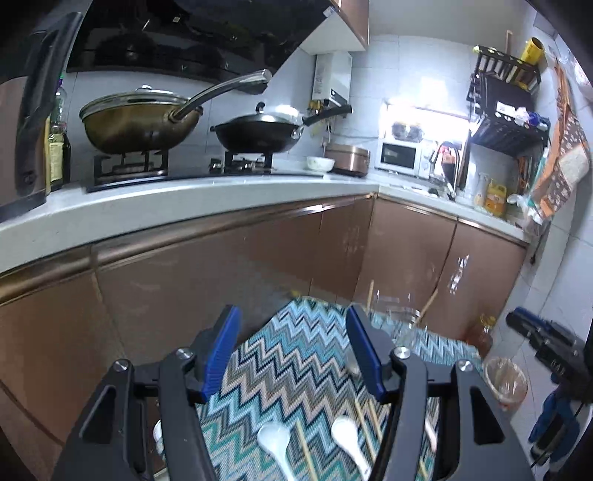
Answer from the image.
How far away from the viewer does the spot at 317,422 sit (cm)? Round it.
30 cm
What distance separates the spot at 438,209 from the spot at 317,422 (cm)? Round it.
103 cm
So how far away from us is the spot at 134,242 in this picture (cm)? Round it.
23 cm
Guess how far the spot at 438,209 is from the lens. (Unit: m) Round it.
0.93 m
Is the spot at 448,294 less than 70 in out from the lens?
yes
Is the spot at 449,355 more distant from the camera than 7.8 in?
yes
